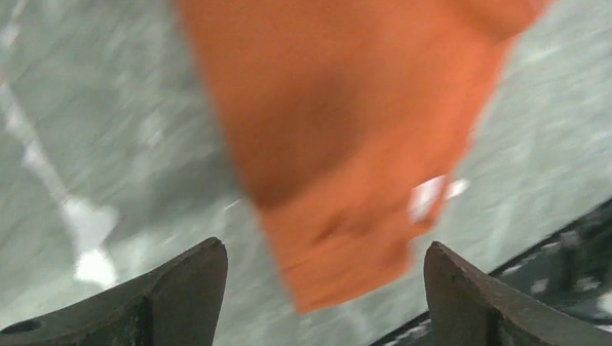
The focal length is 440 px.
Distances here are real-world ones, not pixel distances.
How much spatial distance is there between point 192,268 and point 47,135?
0.07 meters

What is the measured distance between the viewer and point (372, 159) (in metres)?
0.20

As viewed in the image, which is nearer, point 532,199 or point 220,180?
point 220,180

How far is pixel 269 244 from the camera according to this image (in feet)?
0.65

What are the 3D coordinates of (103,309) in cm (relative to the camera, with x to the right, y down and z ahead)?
(-3.9, 2.7, 8.8)

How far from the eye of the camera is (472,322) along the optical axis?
3.57 inches

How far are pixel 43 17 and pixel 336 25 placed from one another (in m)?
0.10

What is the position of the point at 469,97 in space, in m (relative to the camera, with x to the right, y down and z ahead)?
(0.083, -0.038, 0.220)

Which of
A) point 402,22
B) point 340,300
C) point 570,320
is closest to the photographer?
point 570,320

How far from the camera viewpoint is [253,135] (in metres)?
0.17

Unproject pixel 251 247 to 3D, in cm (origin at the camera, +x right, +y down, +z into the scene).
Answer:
(-2.4, 3.3, 19.4)

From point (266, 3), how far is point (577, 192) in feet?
0.83

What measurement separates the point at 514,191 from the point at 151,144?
21.0 cm

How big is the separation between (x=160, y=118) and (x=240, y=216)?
0.05 metres

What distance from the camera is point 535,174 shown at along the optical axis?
0.876 ft

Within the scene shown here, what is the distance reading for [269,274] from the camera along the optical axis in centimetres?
20.3

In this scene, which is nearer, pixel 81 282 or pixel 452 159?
pixel 81 282

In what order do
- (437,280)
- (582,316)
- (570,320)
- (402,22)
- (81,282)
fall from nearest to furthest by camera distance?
(570,320) < (437,280) < (81,282) < (402,22) < (582,316)

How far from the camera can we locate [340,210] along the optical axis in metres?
0.20

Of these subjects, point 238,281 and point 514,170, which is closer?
point 238,281

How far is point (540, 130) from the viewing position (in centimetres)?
25.6

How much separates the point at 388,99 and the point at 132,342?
148 mm

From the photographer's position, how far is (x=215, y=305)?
136mm
